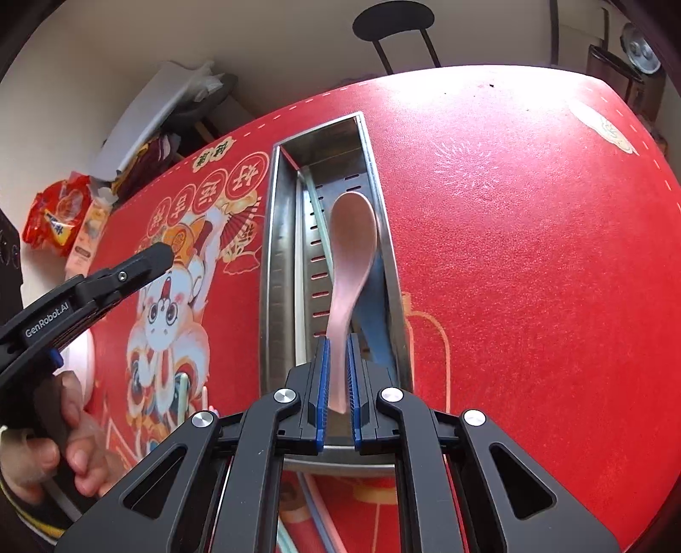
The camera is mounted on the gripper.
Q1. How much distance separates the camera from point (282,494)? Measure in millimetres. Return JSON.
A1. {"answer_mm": 162}

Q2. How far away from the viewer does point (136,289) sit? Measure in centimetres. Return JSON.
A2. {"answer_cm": 12.3}

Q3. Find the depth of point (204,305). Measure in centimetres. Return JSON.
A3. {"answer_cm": 25.9}

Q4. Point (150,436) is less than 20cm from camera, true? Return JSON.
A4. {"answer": false}

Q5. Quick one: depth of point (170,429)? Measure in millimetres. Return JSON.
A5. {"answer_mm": 226}

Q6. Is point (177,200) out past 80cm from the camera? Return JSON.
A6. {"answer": false}

